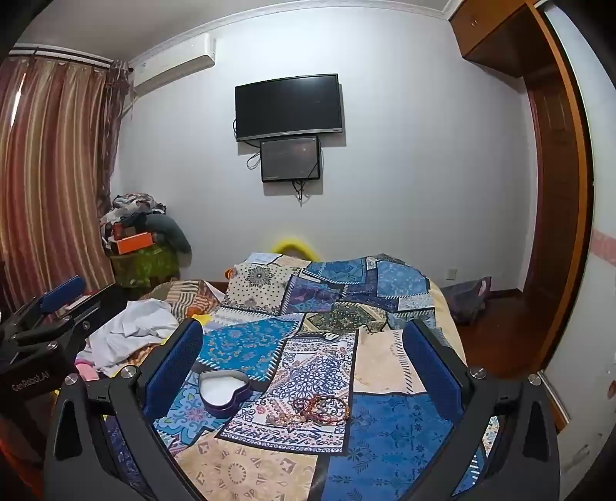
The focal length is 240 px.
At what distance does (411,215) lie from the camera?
1522 millimetres

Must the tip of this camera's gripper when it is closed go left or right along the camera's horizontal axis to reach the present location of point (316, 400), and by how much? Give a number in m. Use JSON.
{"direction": "right", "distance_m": 0.024}

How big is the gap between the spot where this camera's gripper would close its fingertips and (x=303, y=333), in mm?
456

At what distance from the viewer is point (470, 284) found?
1404mm

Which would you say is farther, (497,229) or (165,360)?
(497,229)

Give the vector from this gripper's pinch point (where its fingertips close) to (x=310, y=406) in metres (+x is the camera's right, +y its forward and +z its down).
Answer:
(0.015, 0.177, 0.192)

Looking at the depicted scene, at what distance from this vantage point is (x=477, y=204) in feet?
4.58

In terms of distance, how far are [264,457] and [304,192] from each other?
1.54 meters

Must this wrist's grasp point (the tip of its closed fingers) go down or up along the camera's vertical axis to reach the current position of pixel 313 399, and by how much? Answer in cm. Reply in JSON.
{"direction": "down", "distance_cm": 18.7}

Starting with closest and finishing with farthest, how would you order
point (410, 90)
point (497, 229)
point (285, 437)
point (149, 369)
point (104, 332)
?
point (149, 369), point (285, 437), point (104, 332), point (410, 90), point (497, 229)

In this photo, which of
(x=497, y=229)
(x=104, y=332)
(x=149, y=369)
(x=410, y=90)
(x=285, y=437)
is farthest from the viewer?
(x=497, y=229)

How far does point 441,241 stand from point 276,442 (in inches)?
67.65

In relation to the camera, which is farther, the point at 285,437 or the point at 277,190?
the point at 277,190

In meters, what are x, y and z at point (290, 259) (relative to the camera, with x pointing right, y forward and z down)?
(-0.041, 1.065, 0.022)

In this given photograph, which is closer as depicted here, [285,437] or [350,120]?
[285,437]

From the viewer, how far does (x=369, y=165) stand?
1470mm

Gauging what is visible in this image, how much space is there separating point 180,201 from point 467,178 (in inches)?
88.43

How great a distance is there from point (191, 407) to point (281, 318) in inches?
15.19

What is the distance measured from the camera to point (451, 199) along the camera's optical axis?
4.695 ft

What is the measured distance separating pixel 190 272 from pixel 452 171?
2253 millimetres

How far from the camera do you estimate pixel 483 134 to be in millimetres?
1222

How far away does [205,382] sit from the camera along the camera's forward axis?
0.37 meters

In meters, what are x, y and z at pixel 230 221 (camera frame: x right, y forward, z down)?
(-0.527, 1.741, -0.251)

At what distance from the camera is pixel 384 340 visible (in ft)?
1.59

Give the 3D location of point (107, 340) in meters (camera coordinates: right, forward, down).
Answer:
(-0.754, 0.658, 0.332)

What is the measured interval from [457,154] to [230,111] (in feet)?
5.56

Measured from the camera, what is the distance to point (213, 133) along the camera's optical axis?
155.7 centimetres
